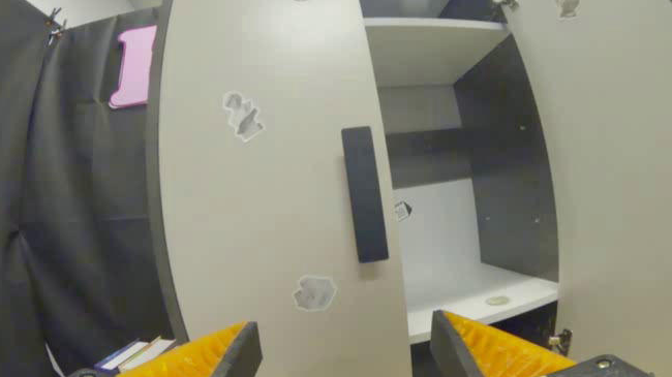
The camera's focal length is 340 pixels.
By my estimate, the spot at pixel column 164, row 322 is 825mm from the camera.
distance from the spot at pixel column 343, row 31 to the spot at pixel column 494, row 282 is roughly 505mm
The camera depth at the spot at pixel column 343, row 31 is 357mm.
The real-world distance between the spot at pixel column 266, row 362 and the spot at pixel column 245, row 178 is approximately 243mm.
